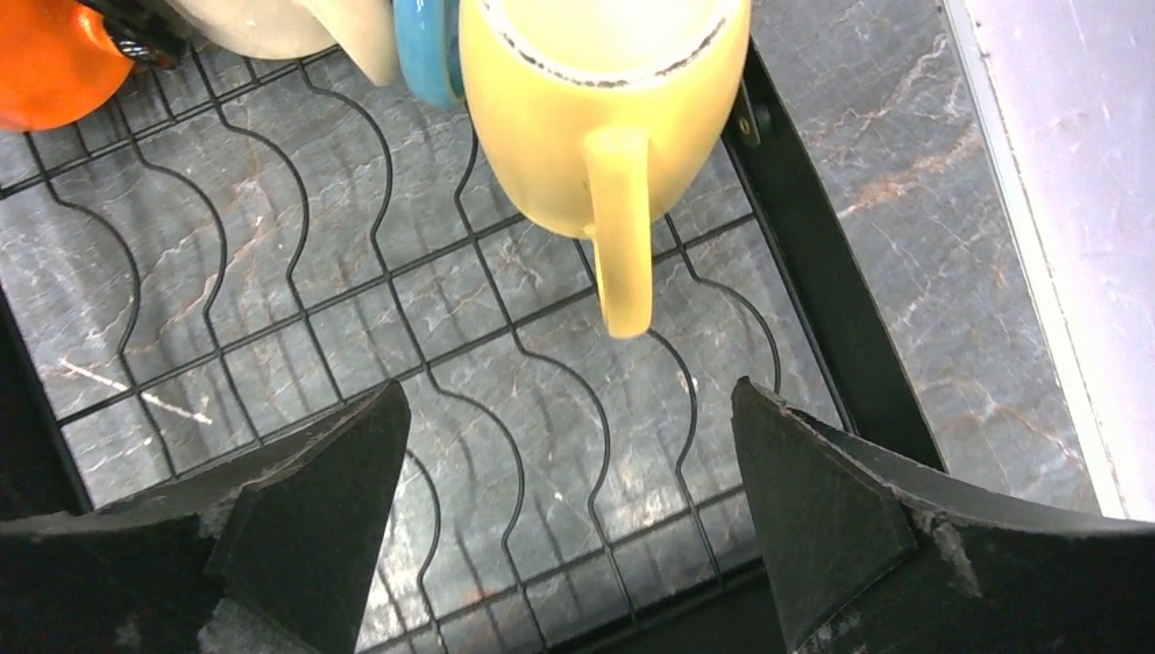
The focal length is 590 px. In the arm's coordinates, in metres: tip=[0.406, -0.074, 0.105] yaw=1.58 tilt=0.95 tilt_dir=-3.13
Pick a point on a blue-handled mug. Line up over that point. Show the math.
Blue-handled mug: pixel (443, 64)
Going straight down, the gripper lands at: (570, 383)
Error right in the image ~ -0.037 m
Error up in the image ~ 0.097 m
Image right, in the arm's axes = (cos(yaw), sin(yaw)) = (cos(1.58), sin(1.58)) = (-0.009, 1.000)
Image up, in the arm's axes = (-sin(yaw), cos(yaw)) = (-1.000, -0.009)
Move = error right * image right + error up * image up = -0.037 * (-0.009, 1.000) + 0.097 * (-1.000, -0.009) = (-0.097, -0.038) m
New position = tip + move = (0.406, -0.074) + (-0.097, -0.038) = (0.309, -0.112) m
Distance to move = sqrt((-0.097)**2 + (-0.038)**2) = 0.104 m
Lined up before moving (within 0.02 m)? 0.104 >= 0.02, so no
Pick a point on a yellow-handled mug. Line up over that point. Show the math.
Yellow-handled mug: pixel (604, 78)
Going straight down, the gripper lands at: (570, 383)
Error right in the image ~ 0.008 m
Error up in the image ~ 0.066 m
Image right, in the arm's axes = (cos(yaw), sin(yaw)) = (cos(1.58), sin(1.58)) = (-0.009, 1.000)
Image up, in the arm's axes = (-sin(yaw), cos(yaw)) = (-1.000, -0.009)
Move = error right * image right + error up * image up = 0.008 * (-0.009, 1.000) + 0.066 * (-1.000, -0.009) = (-0.066, 0.007) m
New position = tip + move = (0.406, -0.074) + (-0.066, 0.007) = (0.340, -0.067) m
Distance to move = sqrt((-0.066)**2 + 0.007**2) = 0.066 m
Lined up before moving (within 0.02 m)? 0.066 >= 0.02, so no
